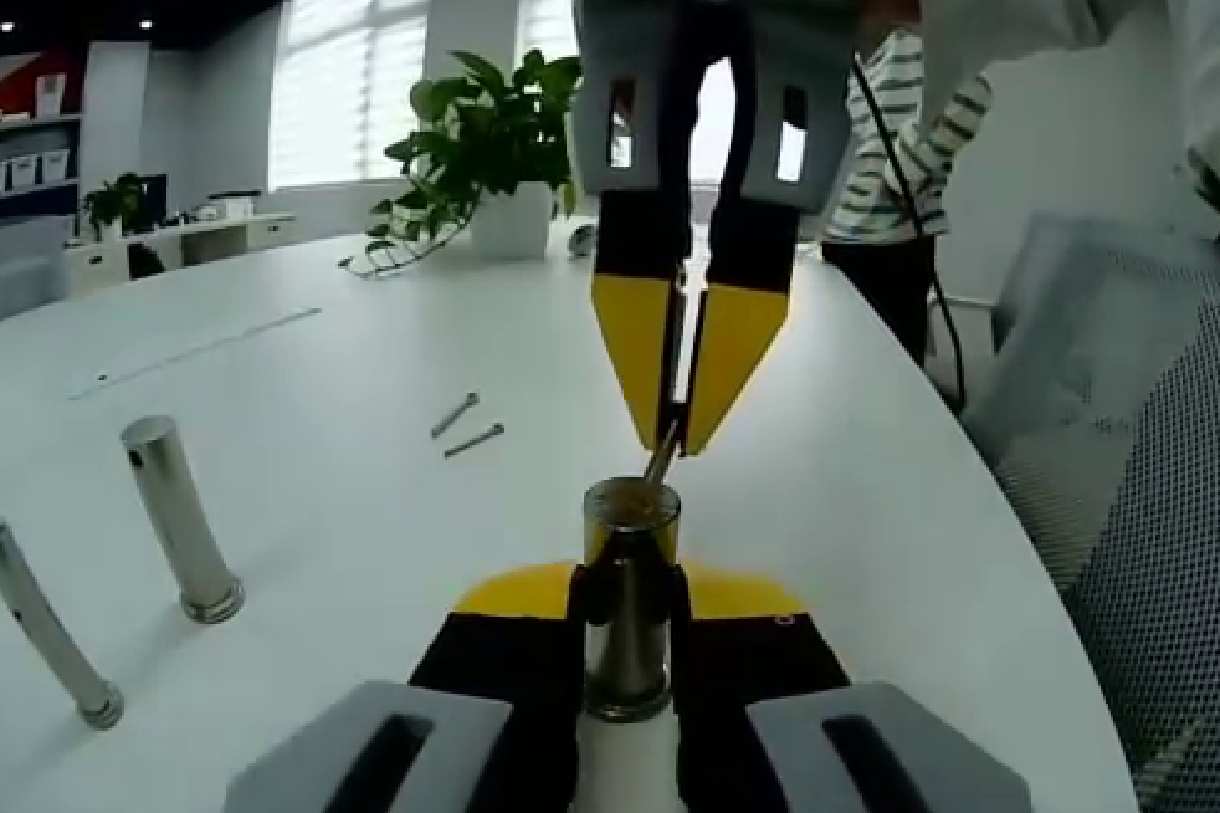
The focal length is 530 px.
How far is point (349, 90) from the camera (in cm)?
301.1
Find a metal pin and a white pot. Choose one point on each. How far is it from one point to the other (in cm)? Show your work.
Metal pin: pixel (212, 592), depth ~ 11.4 cm
White pot: pixel (510, 227), depth ~ 81.5 cm
Gap across the image ~ 25.8 cm
Depth gap = 81.5 - 11.4 = 70.1 cm
Straight-line distance = sqrt(gap across the image**2 + depth gap**2) = sqrt(25.8**2 + 70.1**2) = 74.7 cm
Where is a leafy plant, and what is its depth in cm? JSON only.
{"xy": [493, 128], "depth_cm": 76.2}
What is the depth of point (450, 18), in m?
2.575
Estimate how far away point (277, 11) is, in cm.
304.8
